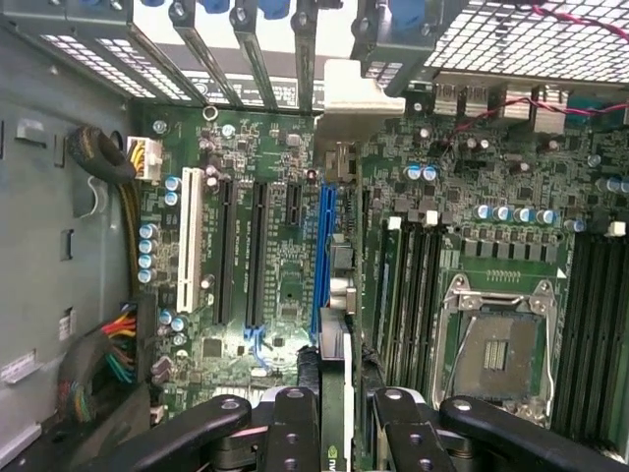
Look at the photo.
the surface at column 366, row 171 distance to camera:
9.4in
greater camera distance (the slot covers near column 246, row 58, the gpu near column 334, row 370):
the slot covers
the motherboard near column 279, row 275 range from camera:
9.6in
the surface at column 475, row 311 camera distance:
9.6in
